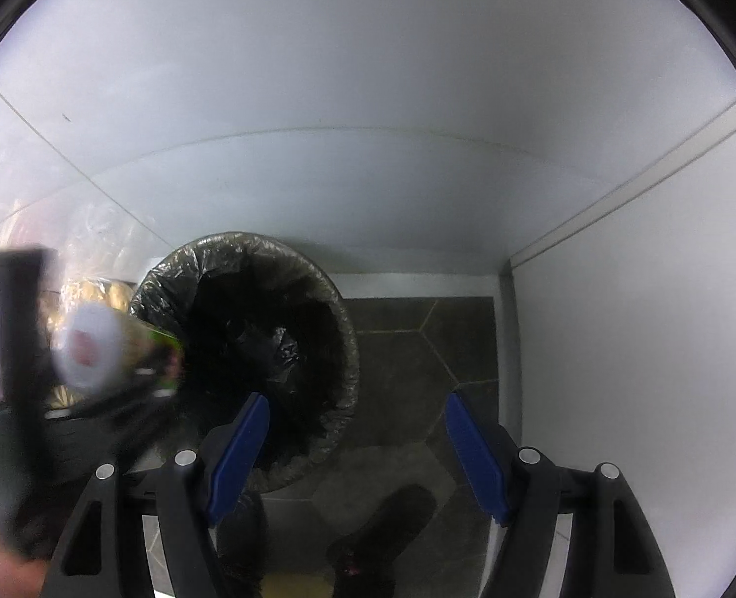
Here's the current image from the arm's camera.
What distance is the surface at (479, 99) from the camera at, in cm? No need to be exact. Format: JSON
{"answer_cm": 18}

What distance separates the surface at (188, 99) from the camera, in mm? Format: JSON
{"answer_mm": 153}

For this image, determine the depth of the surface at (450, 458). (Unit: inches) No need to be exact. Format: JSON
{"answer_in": 21}

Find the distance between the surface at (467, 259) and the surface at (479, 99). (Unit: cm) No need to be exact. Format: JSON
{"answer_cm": 37}

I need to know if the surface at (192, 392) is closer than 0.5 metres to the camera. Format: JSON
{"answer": true}

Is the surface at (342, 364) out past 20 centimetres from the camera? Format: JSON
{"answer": true}

